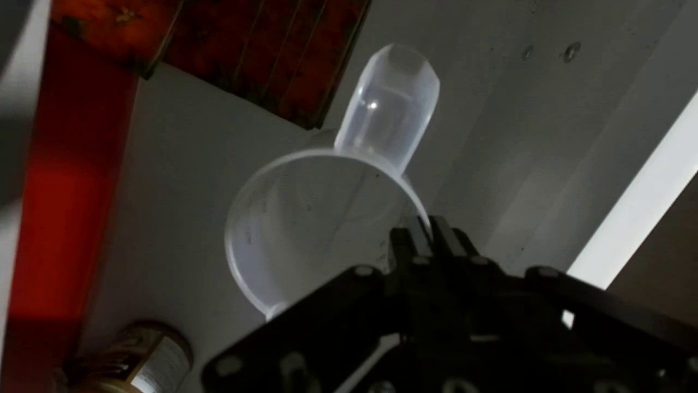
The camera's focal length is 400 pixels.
Operator: Check whether the distance from the camera to pixel column 150, row 53 is below 50 cm.
Robot: Yes.
Operator: How far into the scene is pixel column 55, row 95, counting from the camera?
Robot: About 30.5 cm from the camera.
Operator: the depth at pixel column 162, row 200?
Robot: Pixel column 162, row 200 sits about 34.8 cm away.
Operator: How much larger is the depth of pixel column 174, row 308 than that of pixel column 458, row 237?
Robot: 23.6 cm behind.
Operator: Tell me the distance from the viewpoint to pixel column 57, row 64.
Robot: Depth: 29.7 cm.
